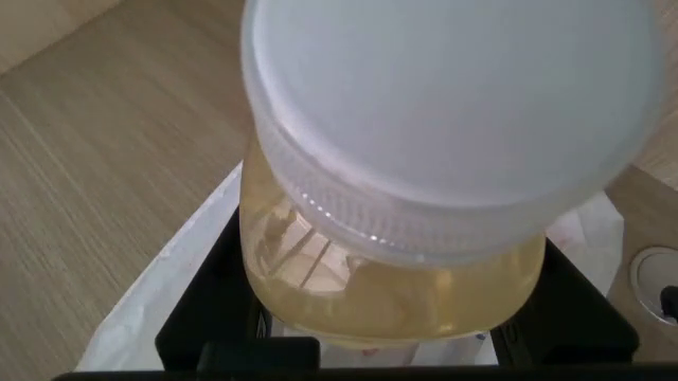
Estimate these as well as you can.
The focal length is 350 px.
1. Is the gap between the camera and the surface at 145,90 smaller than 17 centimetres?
no
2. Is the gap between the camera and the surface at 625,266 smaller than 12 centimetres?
no
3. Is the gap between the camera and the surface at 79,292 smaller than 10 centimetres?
no
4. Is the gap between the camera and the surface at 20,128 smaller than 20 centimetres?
no
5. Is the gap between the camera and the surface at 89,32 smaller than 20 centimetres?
no
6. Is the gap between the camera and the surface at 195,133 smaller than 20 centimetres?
no
